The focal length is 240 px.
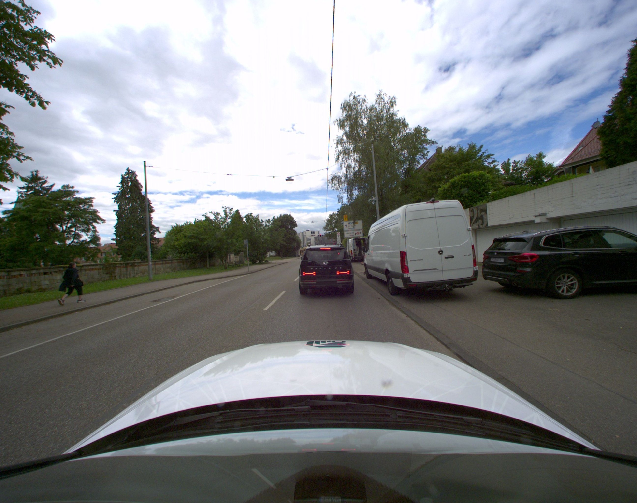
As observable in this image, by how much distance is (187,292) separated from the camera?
11.2 meters

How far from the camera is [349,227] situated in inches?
993

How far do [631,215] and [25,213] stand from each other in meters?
58.3

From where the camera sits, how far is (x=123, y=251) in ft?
149

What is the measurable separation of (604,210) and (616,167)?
1.49 metres

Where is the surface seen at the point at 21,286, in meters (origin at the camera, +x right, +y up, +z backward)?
(-14.93, -1.77, -11.79)

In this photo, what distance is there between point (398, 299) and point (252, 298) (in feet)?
14.8

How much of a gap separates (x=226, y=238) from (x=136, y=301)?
15947 millimetres

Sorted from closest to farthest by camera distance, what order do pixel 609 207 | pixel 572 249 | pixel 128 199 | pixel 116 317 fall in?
pixel 572 249
pixel 116 317
pixel 609 207
pixel 128 199

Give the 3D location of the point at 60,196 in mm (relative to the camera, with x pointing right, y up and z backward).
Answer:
(-40981, 8334, -37258)

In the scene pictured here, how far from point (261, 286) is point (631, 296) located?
10996 millimetres

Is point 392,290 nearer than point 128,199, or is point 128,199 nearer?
point 392,290

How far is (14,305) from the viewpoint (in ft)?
29.4

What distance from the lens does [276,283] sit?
36.9 feet

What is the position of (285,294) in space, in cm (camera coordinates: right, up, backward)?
(-131, -152, -828)

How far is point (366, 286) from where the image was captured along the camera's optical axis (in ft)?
31.0

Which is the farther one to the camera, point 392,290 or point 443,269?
point 392,290

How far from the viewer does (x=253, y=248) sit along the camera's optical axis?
34751 mm

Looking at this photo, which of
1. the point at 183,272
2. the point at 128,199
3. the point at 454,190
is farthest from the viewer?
the point at 128,199

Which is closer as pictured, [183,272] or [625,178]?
[625,178]

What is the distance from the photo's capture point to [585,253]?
18.2ft

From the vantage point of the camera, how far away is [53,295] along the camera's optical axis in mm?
10895

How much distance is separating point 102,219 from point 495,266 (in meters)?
56.4
